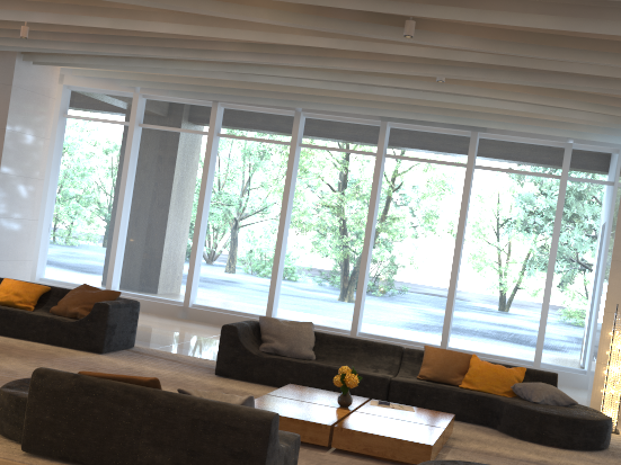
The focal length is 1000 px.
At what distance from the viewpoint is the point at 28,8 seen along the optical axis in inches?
415

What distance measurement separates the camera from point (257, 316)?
15.8 metres

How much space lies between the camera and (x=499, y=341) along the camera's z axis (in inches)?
587

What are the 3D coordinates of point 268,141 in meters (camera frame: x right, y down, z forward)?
(-0.66, -1.45, 15.83)

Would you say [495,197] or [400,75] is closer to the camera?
[400,75]

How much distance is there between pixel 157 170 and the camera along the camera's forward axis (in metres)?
16.4

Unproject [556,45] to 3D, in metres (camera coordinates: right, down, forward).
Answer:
(2.10, -1.60, 8.52)

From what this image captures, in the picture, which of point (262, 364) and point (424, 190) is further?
point (424, 190)

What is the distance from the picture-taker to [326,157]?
15664 millimetres

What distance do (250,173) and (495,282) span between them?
4.20 metres

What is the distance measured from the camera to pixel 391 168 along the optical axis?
15.4 metres

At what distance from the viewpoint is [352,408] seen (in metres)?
8.80

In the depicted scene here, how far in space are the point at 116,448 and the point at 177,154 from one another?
1032 cm

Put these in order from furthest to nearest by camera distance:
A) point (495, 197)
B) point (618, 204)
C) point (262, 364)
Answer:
1. point (495, 197)
2. point (618, 204)
3. point (262, 364)

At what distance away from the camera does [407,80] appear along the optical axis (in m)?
11.5

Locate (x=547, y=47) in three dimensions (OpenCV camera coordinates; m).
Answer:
(2.04, -1.60, 8.63)

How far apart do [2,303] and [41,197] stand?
383 centimetres

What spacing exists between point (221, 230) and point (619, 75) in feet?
27.2

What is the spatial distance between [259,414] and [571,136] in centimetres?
906

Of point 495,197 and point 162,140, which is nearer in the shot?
point 495,197

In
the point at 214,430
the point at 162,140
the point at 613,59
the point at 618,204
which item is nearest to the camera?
the point at 214,430

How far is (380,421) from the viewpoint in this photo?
8.35 metres

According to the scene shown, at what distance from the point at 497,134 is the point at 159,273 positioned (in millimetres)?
5840
